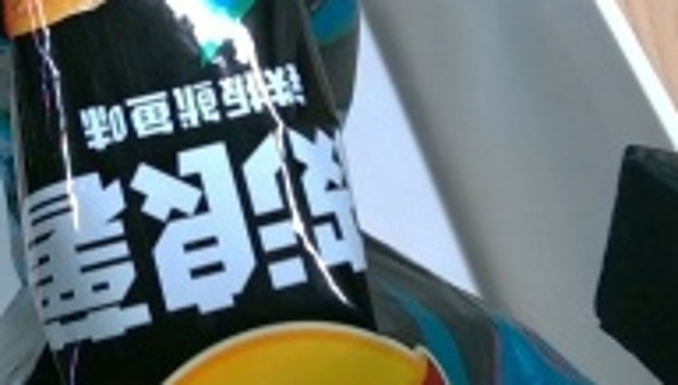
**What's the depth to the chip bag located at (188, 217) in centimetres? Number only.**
10.8

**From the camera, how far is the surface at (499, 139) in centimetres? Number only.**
21.8

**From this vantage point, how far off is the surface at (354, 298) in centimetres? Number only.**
11.3

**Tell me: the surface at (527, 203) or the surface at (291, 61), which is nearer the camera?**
surface at (291, 61)

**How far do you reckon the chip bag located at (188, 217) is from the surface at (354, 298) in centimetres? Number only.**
2.6

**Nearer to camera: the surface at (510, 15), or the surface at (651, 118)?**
surface at (651, 118)

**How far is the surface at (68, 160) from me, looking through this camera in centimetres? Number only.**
10.6

